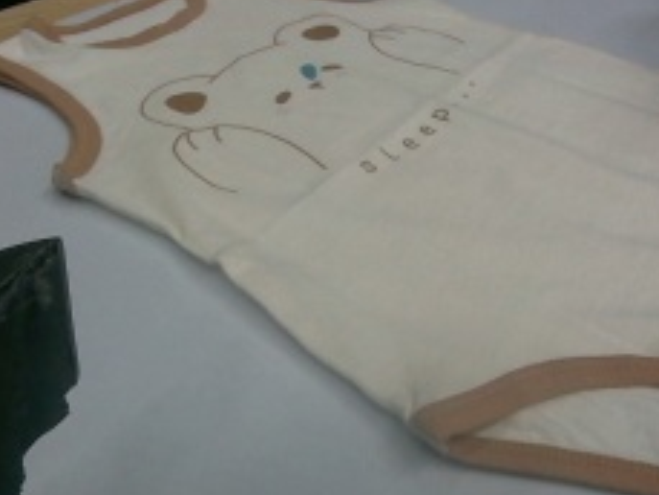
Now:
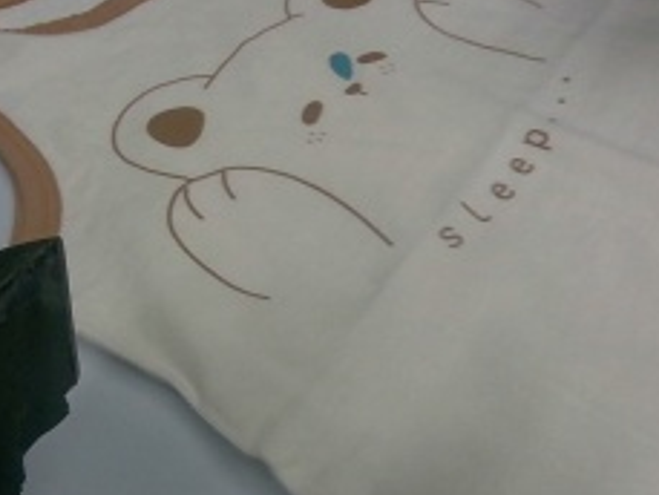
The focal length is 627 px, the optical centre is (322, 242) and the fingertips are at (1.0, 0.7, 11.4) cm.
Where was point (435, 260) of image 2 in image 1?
[355, 178]
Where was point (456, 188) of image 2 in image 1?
[377, 140]
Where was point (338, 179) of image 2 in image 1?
[294, 133]
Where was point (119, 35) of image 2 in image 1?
[152, 51]
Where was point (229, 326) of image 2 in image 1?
[207, 203]
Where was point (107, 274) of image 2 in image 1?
[129, 175]
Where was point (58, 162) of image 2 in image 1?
[102, 119]
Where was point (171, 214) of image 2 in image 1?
[176, 146]
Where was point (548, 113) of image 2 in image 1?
[453, 101]
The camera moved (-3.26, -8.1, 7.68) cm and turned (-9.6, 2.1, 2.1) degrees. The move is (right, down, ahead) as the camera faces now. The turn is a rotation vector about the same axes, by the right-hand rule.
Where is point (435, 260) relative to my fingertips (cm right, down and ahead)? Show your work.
Match in image 1: (355, 178)
Lens distortion: small
With the camera's turn undone = (355, 178) rotated by (9.6, -2.1, -2.1) degrees = (328, 68)
Parallax in y = 68 - 260 = -192 px
Pixels from centre = 68 - 242 = -174 px
Depth = (focal length * move down - pixels from centre * move ahead) / parallax = (627 * (-8.1) - (-174) * 7.68) / (-192) = (-5078.7 - (-1336.32)) / (-192) = -3742.38 / (-192) = 19.5 cm
Right of the camera = (x - centre x) * depth / focal length = (435 - 322) * 19.5 / 627 = 3.5 cm
Down from the camera = (y - centre y) * depth / focal length = (260 - 242) * 19.5 / 627 = 0.6 cm
From the fingertips = (right, down, depth) - fingertips = (3.5, 0.6, 19.5) - (1.0, 0.7, 11.4) = (2.5, -0.1, 8.1) cm
Between the fingers? no
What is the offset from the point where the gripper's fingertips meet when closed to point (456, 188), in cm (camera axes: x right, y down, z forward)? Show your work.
Match in image 1: (377, 140)
Lens distortion: small
With the camera's turn undone = (377, 140) rotated by (9.6, -2.1, -2.1) degrees = (350, 27)
Parallax in y = 27 - 188 = -161 px
Pixels from centre = 27 - 242 = -215 px
Depth = (focal length * move down - pixels from centre * move ahead) / parallax = (627 * (-8.1) - (-215) * 7.68) / (-161) = (-5078.7 - (-1651.2)) / (-161) = -3427.5 / (-161) = 21.3 cm
Right of the camera = (x - centre x) * depth / focal length = (456 - 322) * 21.3 / 627 = 4.6 cm
Down from the camera = (y - centre y) * depth / focal length = (188 - 242) * 21.3 / 627 = -1.8 cm
From the fingertips = (right, down, depth) - fingertips = (4.6, -1.8, 21.3) - (1.0, 0.7, 11.4) = (3.6, -2.5, 9.9) cm
Between the fingers? no
